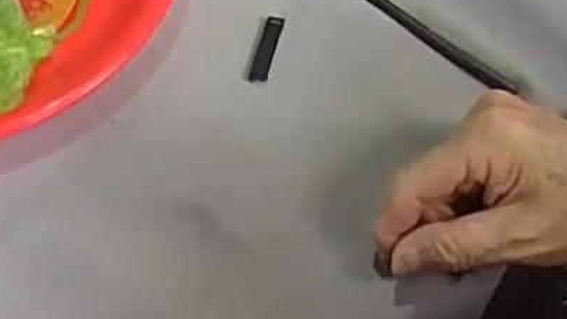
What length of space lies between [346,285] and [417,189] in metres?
0.07

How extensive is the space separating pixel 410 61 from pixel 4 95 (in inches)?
8.61

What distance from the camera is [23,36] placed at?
1.452ft

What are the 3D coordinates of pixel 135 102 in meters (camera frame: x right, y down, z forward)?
(-0.080, -0.031, 0.438)

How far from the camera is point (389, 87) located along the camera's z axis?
1.458 feet

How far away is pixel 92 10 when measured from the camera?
47.8 cm

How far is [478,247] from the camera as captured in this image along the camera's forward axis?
0.34 metres

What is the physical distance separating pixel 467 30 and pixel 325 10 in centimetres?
8.2

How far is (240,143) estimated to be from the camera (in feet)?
1.39

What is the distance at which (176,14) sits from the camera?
18.60 inches

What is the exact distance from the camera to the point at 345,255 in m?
0.39

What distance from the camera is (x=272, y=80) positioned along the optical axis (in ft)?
1.47

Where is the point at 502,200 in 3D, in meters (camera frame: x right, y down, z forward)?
(0.091, 0.017, 0.342)

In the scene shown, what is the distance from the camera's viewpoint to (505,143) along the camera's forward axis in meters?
0.33

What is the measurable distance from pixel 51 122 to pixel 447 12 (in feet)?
0.74

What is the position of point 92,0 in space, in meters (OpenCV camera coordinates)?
(-0.114, -0.095, 0.483)
